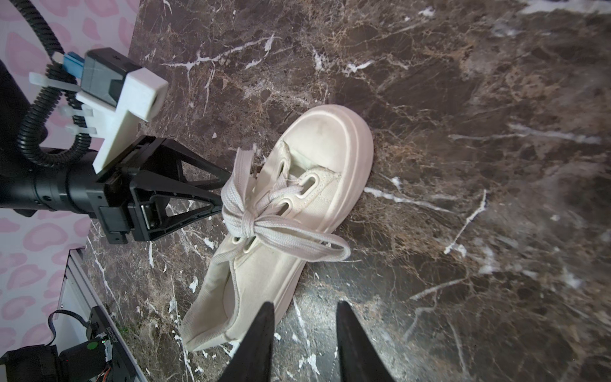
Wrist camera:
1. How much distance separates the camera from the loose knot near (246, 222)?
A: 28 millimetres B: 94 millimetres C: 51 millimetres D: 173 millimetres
D: 173 millimetres
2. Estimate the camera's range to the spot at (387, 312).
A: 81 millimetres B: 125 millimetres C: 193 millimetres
C: 193 millimetres
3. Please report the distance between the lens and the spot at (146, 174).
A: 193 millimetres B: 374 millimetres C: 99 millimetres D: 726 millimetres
A: 193 millimetres
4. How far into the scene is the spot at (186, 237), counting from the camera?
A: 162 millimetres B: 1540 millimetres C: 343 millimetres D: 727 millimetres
C: 343 millimetres
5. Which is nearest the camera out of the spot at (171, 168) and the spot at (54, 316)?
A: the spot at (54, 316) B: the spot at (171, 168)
B: the spot at (171, 168)
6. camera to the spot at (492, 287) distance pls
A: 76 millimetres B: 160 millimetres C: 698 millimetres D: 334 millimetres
B: 160 millimetres
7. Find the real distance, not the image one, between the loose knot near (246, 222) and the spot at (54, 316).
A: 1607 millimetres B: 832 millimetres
B: 832 millimetres
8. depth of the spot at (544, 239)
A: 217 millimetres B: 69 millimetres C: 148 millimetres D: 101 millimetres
C: 148 millimetres
